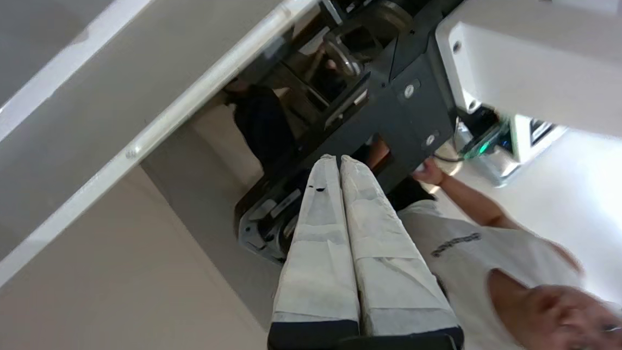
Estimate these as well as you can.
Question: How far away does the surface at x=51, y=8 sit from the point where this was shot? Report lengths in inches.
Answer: It's 7.7 inches away.

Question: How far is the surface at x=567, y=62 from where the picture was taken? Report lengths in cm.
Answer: 32.5 centimeters from the camera.

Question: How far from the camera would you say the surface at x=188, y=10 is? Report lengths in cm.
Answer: I'd estimate 19.4 centimeters.

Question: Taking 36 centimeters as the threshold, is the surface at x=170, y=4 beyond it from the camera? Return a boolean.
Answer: False

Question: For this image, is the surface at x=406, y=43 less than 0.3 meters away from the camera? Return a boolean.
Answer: False

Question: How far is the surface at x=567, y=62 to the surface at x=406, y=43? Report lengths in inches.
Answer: They're about 6.0 inches apart.

